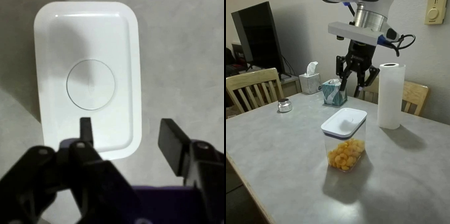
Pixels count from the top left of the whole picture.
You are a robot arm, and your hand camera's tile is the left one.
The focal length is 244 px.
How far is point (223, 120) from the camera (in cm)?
48.0
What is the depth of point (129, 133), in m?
0.256
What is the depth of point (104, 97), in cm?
24.5
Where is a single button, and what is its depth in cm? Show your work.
Location: (91, 85)
Edges: (90, 59), (90, 110)
Apparent size = 110 - 59 = 51 px
Real size ≈ 5.0 cm
Distance from the camera = focal length × real size / apparent size = 244 × 5.0 / 51 = 23.9 cm
